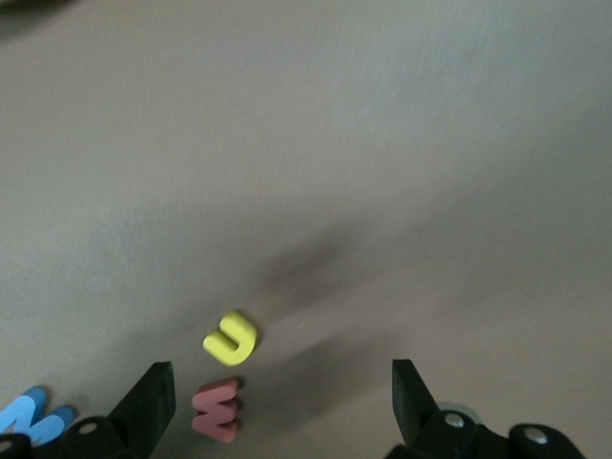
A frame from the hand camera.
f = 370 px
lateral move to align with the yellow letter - Left: 3 cm
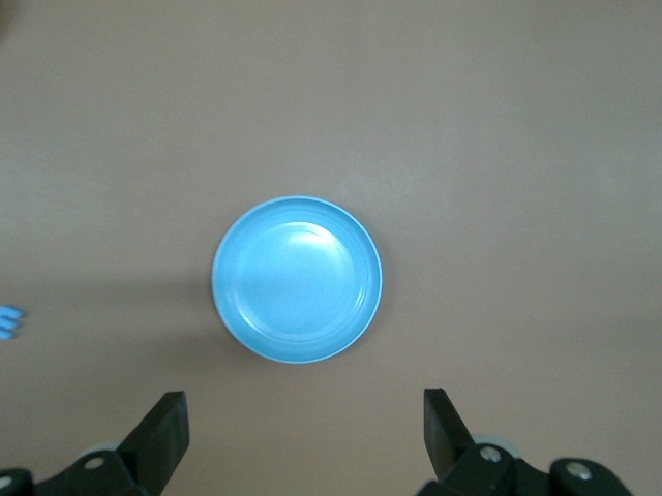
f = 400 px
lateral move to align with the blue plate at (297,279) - Left: 3 cm
